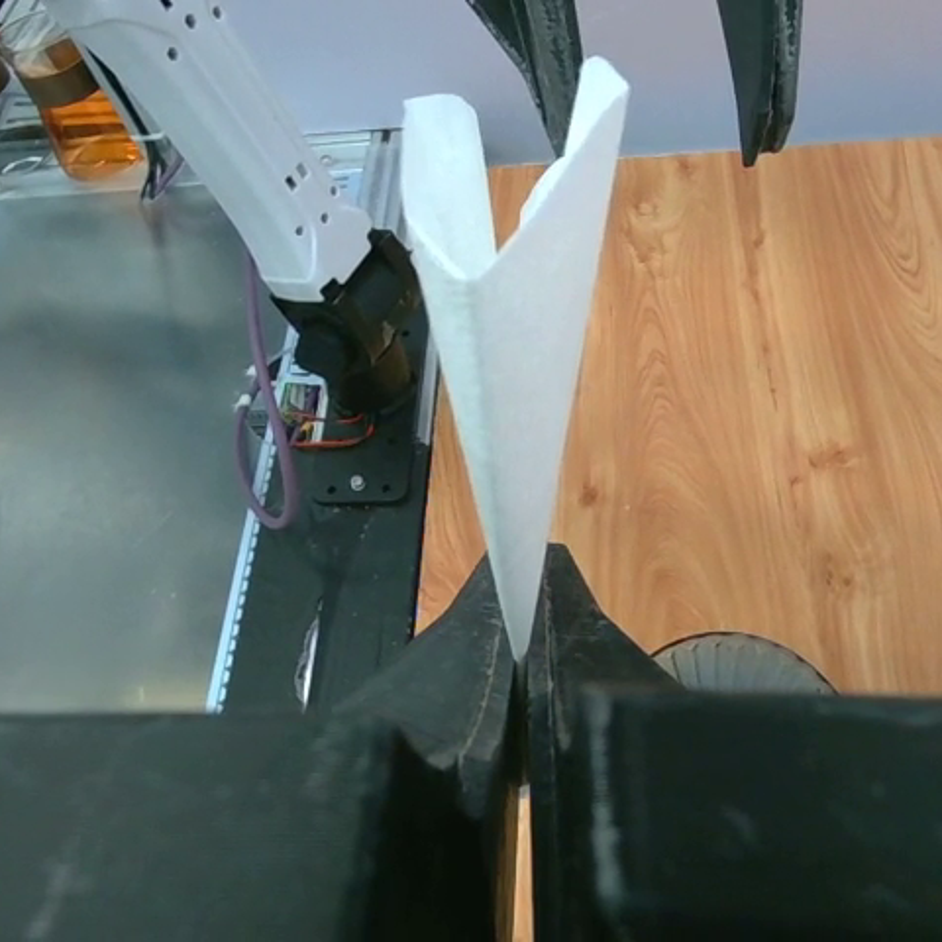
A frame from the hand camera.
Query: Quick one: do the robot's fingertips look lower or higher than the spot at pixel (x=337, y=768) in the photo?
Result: higher
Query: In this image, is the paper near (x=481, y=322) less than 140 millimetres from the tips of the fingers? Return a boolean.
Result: true
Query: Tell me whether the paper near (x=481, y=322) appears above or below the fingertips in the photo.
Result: above
